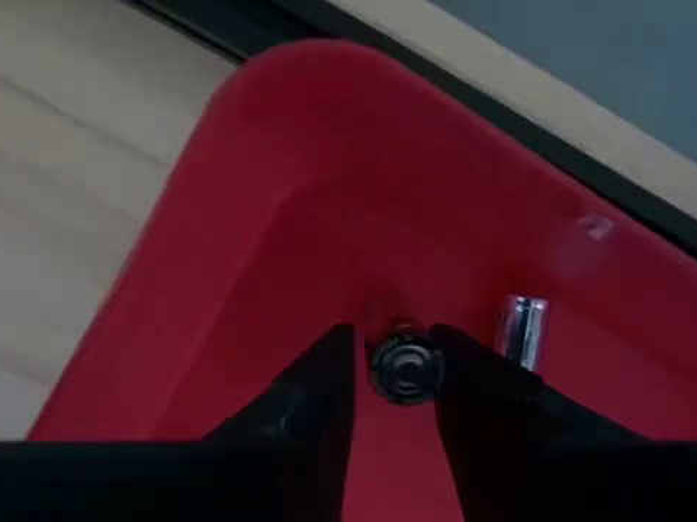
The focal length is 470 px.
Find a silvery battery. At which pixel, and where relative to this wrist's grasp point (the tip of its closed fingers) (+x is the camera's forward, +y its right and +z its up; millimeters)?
(520,326), offset (25, 39, 0)

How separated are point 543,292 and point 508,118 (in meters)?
0.05

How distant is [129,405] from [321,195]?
0.256ft

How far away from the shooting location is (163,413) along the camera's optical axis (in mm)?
135

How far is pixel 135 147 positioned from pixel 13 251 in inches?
1.78

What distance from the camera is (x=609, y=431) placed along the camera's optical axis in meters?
0.06

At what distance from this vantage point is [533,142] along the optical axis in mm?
124

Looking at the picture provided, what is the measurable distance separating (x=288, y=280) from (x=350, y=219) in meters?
0.03

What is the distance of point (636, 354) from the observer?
14.2 cm

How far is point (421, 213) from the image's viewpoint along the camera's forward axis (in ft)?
0.44

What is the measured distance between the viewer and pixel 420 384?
0.310 feet

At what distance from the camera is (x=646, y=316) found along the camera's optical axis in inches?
5.29

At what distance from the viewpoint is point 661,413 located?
0.14 metres

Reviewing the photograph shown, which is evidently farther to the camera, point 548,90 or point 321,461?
point 548,90

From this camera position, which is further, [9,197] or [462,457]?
[9,197]

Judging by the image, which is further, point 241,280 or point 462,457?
point 241,280

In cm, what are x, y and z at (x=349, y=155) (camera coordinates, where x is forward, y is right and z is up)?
(13.0, 0.0, 2.9)

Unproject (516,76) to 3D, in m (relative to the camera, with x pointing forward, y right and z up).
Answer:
(0.135, 0.048, 0.053)
